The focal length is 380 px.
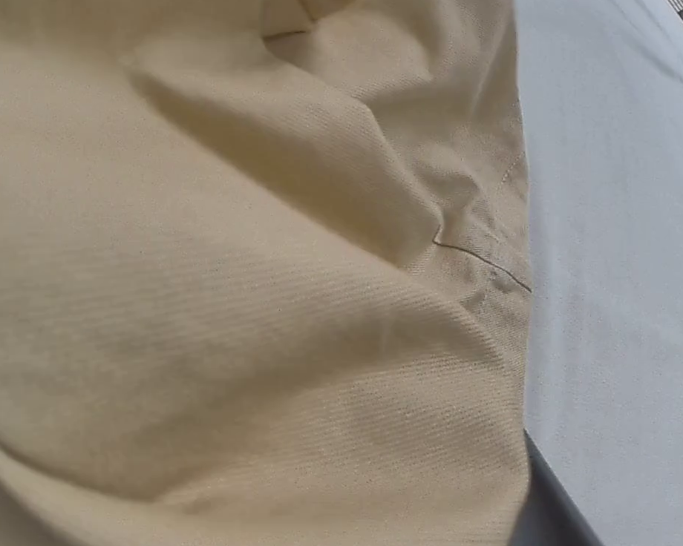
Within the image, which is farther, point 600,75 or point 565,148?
point 600,75

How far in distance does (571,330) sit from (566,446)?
0.201ft

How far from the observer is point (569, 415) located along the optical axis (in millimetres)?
166

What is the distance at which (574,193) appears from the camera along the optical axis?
207 millimetres

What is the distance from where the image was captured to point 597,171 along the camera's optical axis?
0.224 m

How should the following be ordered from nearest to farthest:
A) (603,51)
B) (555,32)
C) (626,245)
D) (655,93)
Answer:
1. (626,245)
2. (555,32)
3. (603,51)
4. (655,93)

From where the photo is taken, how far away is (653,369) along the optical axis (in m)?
0.202

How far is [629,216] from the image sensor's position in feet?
0.748

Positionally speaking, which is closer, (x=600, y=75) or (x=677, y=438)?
(x=677, y=438)

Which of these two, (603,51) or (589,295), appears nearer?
(589,295)

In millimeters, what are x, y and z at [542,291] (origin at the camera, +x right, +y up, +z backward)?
(99, -11, -176)

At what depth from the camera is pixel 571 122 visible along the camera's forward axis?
0.223 m

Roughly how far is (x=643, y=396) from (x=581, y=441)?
7.4cm

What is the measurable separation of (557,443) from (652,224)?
0.689ft

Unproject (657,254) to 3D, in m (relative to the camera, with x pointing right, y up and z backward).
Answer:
(0.244, 0.009, -0.234)

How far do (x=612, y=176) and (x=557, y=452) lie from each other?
0.204 metres

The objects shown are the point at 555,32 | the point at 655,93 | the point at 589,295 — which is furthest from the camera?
the point at 655,93

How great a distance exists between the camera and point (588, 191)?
0.696 ft

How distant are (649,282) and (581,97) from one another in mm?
157

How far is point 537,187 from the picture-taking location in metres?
0.192

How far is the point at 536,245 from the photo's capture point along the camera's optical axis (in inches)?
7.17

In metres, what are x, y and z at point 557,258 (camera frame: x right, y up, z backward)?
(0.116, 0.006, -0.186)

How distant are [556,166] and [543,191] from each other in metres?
0.028
